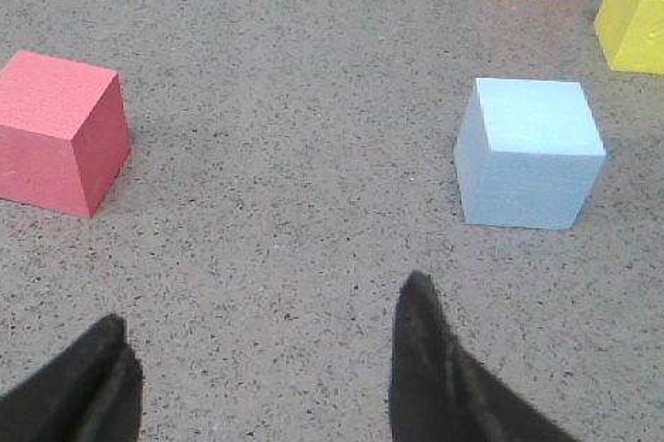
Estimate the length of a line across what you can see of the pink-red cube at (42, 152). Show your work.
Real span ≈ 8.2 cm
Endpoints: (31, 203), (65, 59)
Span in the image = sqrt((65 - 31)^2 + (203 - 59)^2) = 148 px
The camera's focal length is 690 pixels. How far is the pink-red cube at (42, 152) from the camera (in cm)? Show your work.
Depth = focal length * real span / span in the image = 690 * 8.2 / 148 = 38.2 cm
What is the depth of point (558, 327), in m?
0.352
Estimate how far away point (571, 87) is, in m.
0.389
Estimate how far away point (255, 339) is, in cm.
34.4
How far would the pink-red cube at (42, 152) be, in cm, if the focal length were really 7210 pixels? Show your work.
Depth = focal length * real span / span in the image = 7210 * 8.2 / 148 = 399.5 cm
